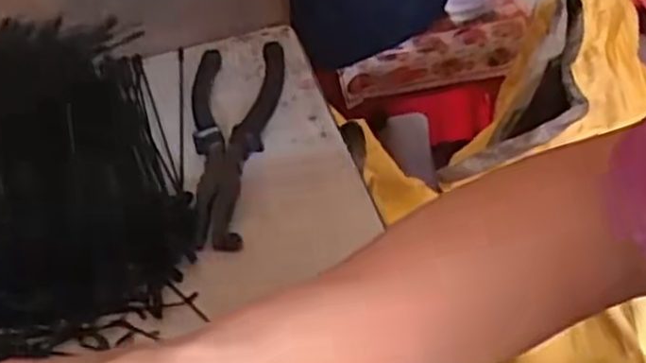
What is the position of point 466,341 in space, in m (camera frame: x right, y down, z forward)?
(0.055, 0.062, 0.308)

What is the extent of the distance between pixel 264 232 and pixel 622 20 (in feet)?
2.150

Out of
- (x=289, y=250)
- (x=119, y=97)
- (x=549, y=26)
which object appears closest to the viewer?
(x=289, y=250)

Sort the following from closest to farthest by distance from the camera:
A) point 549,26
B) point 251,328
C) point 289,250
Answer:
point 251,328, point 289,250, point 549,26

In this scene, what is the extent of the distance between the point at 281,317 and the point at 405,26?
841 millimetres

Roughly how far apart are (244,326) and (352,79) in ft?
2.663

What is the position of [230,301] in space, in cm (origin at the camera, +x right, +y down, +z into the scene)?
(-4.8, 6.2, 39.4)

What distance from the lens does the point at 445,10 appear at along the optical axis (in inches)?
42.34

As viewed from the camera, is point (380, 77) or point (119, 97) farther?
point (380, 77)

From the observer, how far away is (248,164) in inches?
18.29

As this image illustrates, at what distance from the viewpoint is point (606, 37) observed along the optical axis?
899 millimetres

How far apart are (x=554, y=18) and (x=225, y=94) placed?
43.7 cm

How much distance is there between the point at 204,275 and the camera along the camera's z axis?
0.403 m

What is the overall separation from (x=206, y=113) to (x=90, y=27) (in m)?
0.141

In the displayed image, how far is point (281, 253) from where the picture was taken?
41.3 centimetres

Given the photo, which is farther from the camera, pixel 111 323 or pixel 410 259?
pixel 111 323

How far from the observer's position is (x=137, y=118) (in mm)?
519

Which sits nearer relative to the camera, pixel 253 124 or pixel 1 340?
pixel 1 340

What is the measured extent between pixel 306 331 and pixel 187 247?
168 mm

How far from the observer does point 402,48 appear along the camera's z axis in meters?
1.036

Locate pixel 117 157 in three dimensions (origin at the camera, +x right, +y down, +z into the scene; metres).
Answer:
(-0.134, -0.015, 0.482)

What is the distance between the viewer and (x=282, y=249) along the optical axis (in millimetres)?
415

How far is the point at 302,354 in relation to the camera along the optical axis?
267 millimetres
